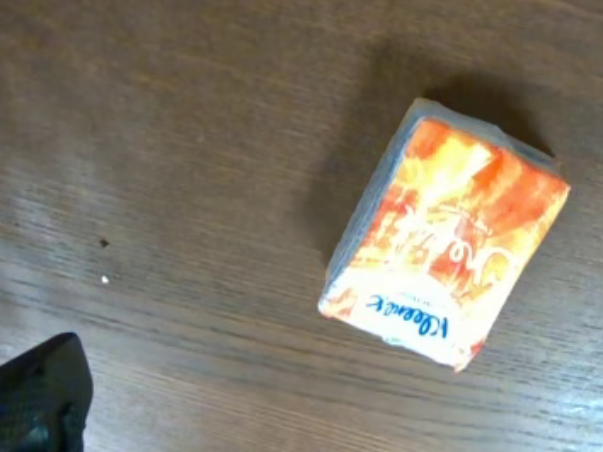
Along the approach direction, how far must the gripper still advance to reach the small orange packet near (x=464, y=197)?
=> 74 mm
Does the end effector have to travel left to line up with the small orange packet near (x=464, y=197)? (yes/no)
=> no
